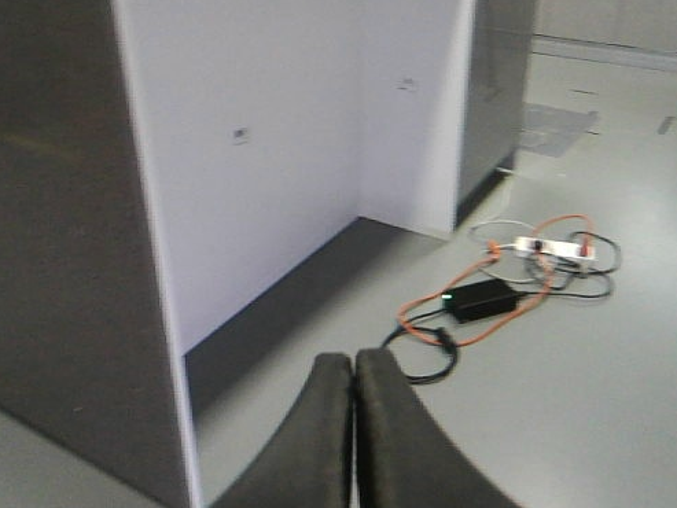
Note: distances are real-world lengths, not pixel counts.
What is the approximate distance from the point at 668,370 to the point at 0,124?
4.609 feet

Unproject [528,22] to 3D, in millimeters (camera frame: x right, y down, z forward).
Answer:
(606, -741, 2143)

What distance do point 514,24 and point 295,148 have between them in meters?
0.827

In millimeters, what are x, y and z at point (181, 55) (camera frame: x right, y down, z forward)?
(-296, -375, 1279)

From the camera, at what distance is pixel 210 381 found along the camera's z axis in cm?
147.9

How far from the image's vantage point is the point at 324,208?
6.285ft

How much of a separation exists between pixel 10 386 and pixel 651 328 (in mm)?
1437

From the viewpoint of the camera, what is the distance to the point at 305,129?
1.721 m

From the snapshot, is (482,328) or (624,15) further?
(624,15)

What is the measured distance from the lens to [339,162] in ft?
6.300

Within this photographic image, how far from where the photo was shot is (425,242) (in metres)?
1.997

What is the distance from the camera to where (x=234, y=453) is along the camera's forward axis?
1.308 meters

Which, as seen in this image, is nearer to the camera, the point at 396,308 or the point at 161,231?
the point at 161,231

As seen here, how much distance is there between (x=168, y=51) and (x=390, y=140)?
0.859 metres

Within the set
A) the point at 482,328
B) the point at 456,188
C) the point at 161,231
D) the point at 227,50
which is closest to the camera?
the point at 161,231

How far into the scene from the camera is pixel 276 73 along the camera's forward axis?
1.552 meters

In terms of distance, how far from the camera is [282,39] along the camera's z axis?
1.538 meters

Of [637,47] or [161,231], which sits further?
[637,47]

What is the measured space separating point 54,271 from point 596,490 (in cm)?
100.5

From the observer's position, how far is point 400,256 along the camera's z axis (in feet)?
6.317

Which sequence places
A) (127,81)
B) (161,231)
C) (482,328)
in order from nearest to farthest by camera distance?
1. (127,81)
2. (161,231)
3. (482,328)

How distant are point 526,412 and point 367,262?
0.650 m

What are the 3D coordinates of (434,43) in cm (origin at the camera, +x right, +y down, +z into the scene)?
(25.3, -55.7, 177.1)
